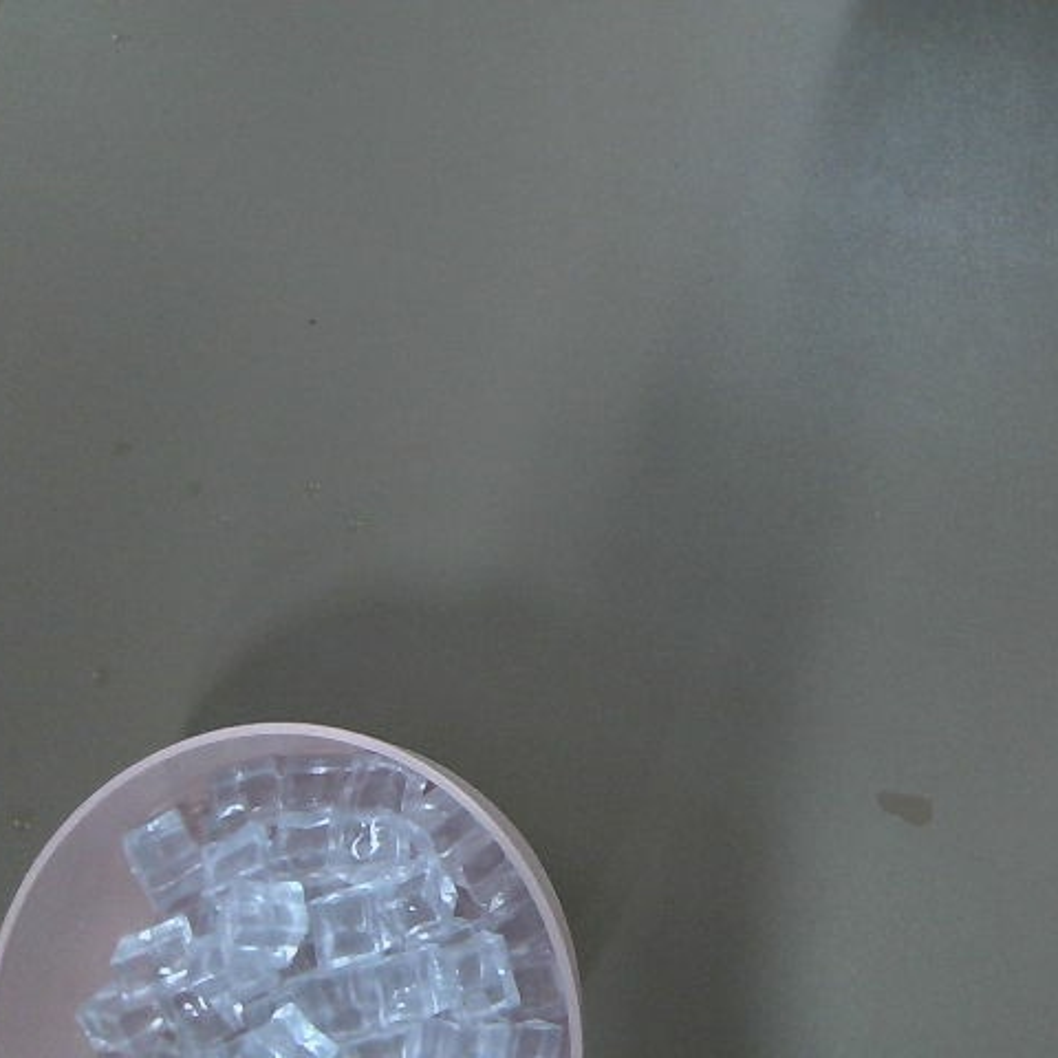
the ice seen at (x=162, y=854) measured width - 0.02 meters
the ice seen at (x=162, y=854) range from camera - 0.36 meters
